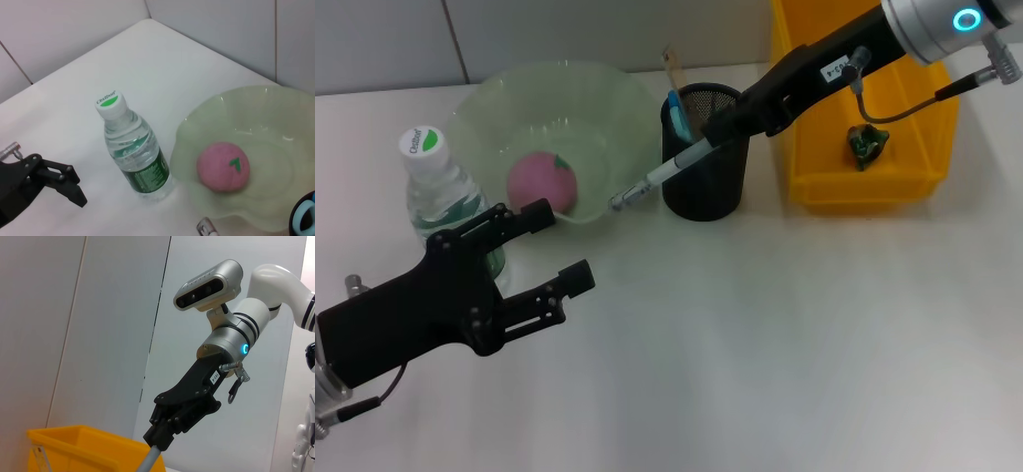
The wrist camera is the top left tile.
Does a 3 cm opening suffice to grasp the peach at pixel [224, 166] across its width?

No

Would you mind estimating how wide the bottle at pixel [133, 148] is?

Approx. 5.8 cm

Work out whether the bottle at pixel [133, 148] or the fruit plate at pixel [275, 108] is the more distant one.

The fruit plate

